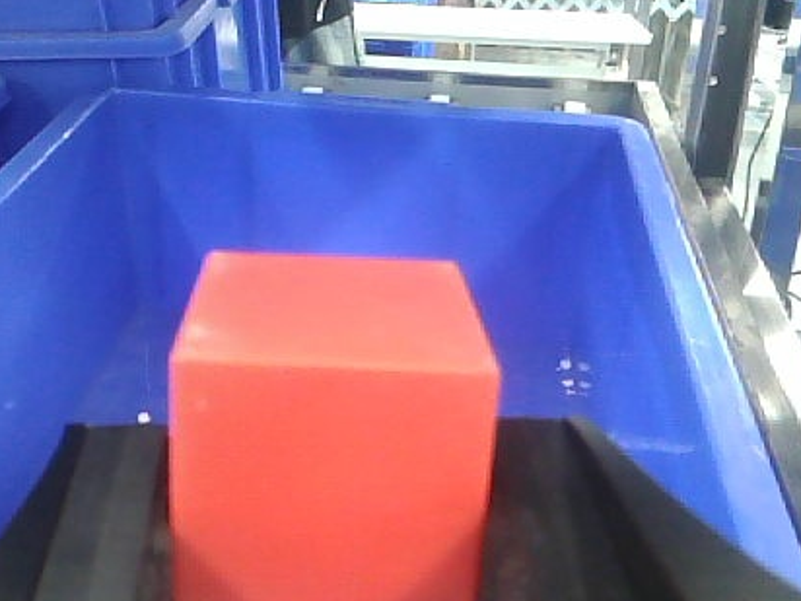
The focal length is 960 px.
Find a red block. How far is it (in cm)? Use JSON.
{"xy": [337, 380], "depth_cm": 10.1}
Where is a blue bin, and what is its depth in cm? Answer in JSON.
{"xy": [26, 318], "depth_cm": 51.7}
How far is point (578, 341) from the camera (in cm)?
63.2
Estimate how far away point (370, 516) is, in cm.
10.8
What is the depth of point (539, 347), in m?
0.66
